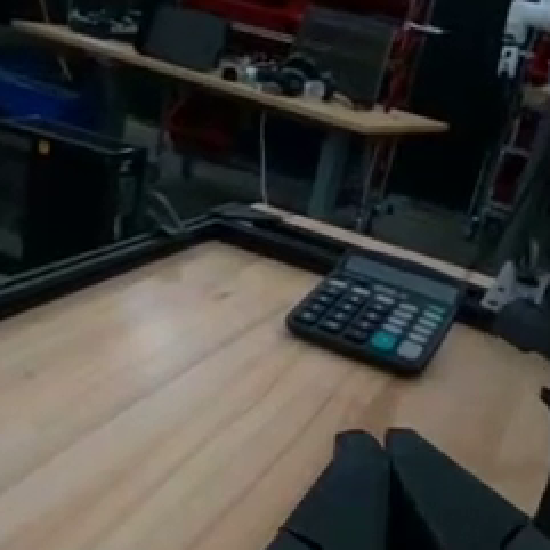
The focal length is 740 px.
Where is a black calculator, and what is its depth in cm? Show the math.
Pixel: (379, 311)
Opposite edges: (320, 285), (443, 334)
Size in pixels = √((443 − 320)² + (334 − 285)²) = 132 px
Actual size ≈ 11.3 cm
Distance = focal length × actual size / size in pixels = 740 × 11.3 / 132 = 63.3 cm
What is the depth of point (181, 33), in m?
2.946
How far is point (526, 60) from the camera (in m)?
2.590
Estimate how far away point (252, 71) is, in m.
2.783
